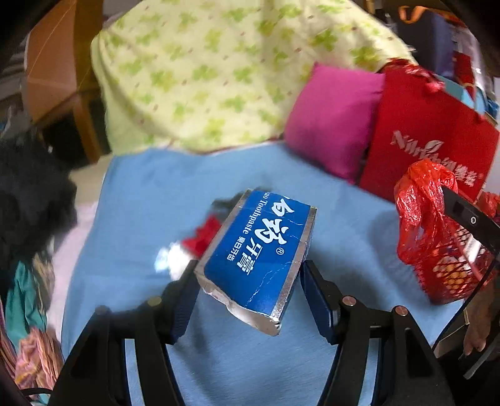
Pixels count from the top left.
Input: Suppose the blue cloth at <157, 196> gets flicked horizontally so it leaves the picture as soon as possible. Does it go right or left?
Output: left
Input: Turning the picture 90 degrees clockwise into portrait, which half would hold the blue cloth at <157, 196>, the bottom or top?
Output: top
